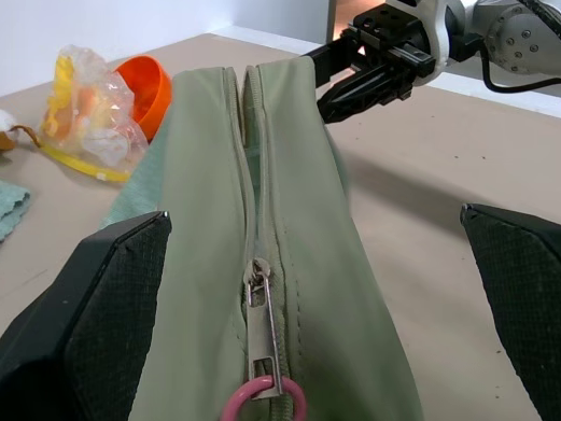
measured distance point (72, 96) to point (349, 352) (millimetres): 409
lens-to-point (349, 352) distance (millimetres): 164
which farther point (66, 219) or point (20, 153): point (20, 153)
front-most of point (272, 96), point (420, 317): point (272, 96)
point (66, 219) → point (272, 96) length (millimetres): 255
point (72, 96) vs point (346, 38) closest: point (346, 38)
